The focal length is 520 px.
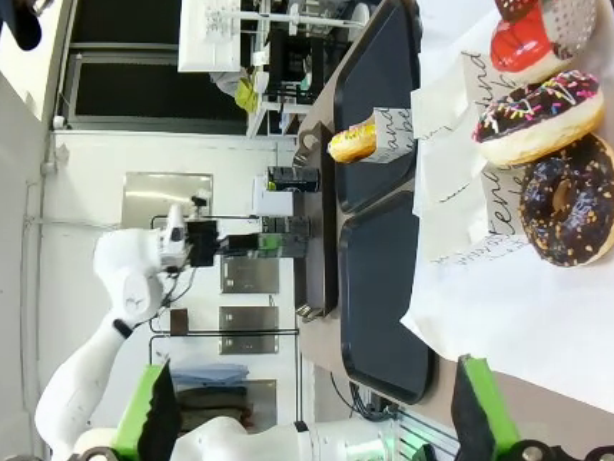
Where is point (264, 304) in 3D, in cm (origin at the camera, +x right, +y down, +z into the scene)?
(-37.9, 65.4, 455.6)

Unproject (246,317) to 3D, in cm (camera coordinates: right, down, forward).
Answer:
(-52.8, 76.4, 450.8)

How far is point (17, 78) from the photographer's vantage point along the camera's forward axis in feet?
11.998

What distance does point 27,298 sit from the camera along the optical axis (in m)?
3.788

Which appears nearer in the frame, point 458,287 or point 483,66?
point 483,66

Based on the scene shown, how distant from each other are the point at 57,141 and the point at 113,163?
0.562 meters

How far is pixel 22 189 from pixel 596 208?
4364mm

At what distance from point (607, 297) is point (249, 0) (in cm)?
353.3

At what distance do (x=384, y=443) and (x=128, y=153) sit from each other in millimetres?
3881

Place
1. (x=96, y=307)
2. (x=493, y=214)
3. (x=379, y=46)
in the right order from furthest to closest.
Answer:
(x=96, y=307)
(x=379, y=46)
(x=493, y=214)

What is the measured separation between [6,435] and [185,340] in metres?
1.744

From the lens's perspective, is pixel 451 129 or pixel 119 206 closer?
pixel 451 129

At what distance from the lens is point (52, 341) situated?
3980 mm

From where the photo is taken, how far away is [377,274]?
0.755 meters

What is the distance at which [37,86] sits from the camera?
3729mm

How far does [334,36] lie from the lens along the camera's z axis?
3371 millimetres

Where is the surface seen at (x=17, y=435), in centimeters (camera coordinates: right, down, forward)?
(-216.9, 155.5, 327.1)

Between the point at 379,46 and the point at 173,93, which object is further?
the point at 173,93

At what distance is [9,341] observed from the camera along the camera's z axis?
3396 millimetres

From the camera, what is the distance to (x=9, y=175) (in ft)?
11.725

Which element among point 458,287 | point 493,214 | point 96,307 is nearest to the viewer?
point 493,214

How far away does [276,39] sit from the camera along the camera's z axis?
3.231 metres

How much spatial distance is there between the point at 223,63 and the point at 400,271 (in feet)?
9.610
